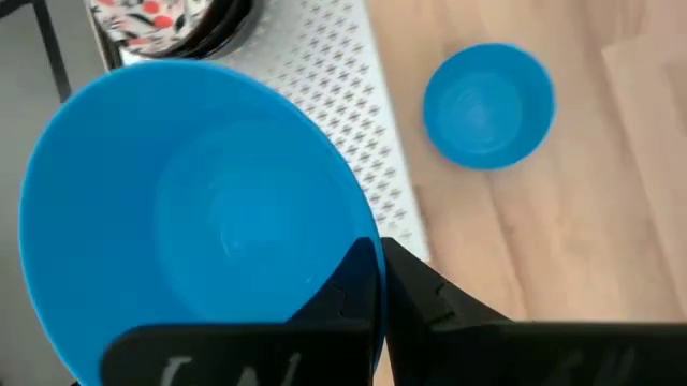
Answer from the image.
Is the blue bowl at (490, 102) more than 20 cm wide, edge to edge? Answer yes or no.
No
Guess how far the blue bowl at (490, 102) is from the lens. Use cm.
It's 36.6 cm away.
